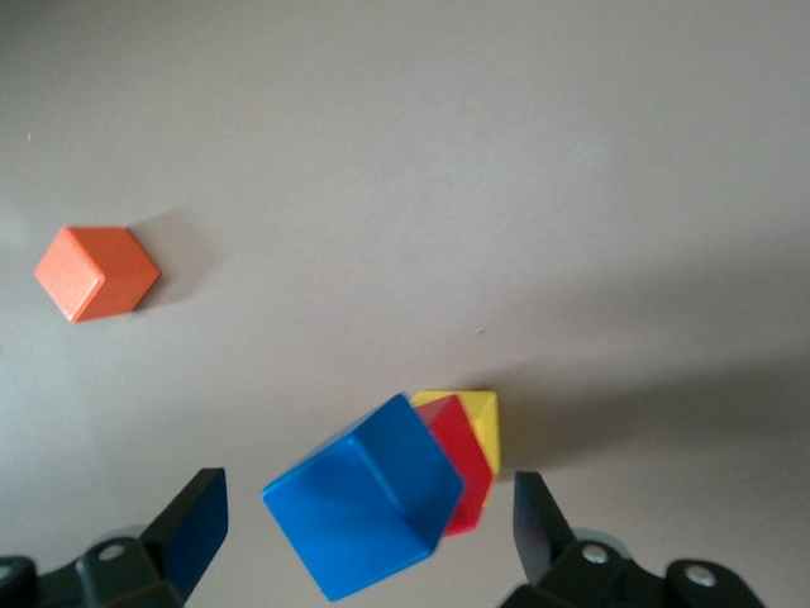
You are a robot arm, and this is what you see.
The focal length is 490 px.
- Tell me how wide the blue block @ [363, 507] is. Reply in plain English.
- I'd put it at 2.3 inches.
- Depth-wise, the red block @ [446, 418] or the yellow cube: which comes first? Reply in plain English.
- Closer: the red block
